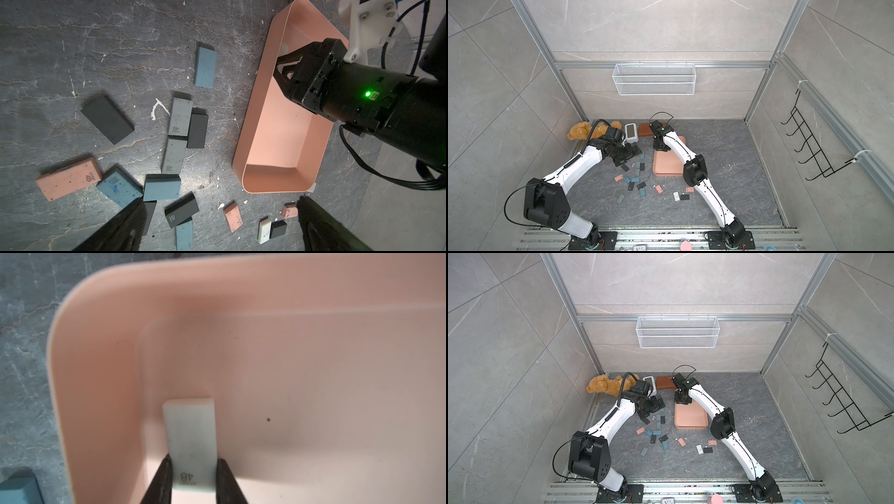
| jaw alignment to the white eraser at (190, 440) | 0.4 cm left / 2.1 cm up |
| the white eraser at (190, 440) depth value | 8.4 cm |
